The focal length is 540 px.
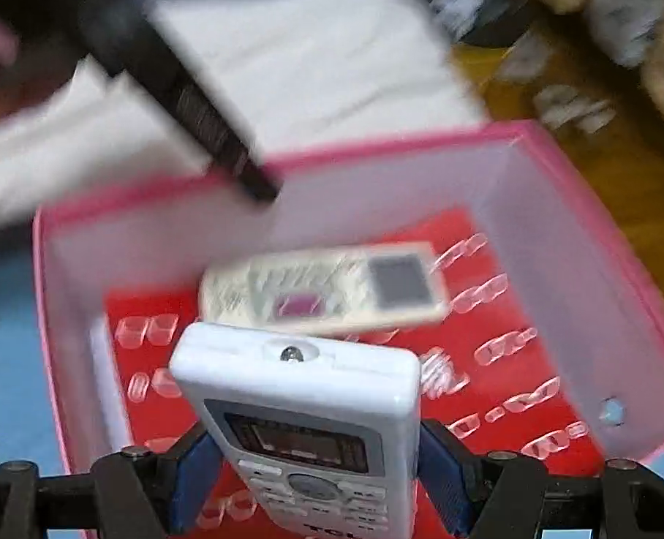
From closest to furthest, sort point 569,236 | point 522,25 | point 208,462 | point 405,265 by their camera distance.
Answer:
point 208,462, point 569,236, point 405,265, point 522,25

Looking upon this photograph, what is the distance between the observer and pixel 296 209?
1.021ft

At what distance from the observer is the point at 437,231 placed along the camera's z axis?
0.36 meters

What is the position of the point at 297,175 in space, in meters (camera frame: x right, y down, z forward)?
(-0.018, -0.051, 0.290)

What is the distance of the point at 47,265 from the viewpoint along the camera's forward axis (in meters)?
0.23

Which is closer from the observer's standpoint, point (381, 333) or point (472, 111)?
point (381, 333)

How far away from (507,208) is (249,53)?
0.962 feet

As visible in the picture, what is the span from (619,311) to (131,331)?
0.26 meters

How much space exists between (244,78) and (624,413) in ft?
1.31

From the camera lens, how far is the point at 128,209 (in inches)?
10.00

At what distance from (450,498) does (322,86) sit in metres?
0.43

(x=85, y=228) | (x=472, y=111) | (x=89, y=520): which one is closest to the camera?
(x=89, y=520)

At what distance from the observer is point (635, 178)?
120.2 centimetres

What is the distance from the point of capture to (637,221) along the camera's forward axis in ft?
3.66

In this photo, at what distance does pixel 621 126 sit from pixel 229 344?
59.70 inches

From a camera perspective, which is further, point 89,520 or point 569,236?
point 569,236

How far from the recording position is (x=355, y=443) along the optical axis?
10.1 cm

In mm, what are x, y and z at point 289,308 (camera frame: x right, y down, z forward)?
(-24, 22, 312)

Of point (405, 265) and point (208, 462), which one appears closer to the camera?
point (208, 462)

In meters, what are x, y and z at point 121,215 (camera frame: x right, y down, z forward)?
(-0.103, -0.028, 0.256)

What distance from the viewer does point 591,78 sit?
4.641 feet

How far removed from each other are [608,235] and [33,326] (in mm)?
342

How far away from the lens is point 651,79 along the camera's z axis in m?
1.13
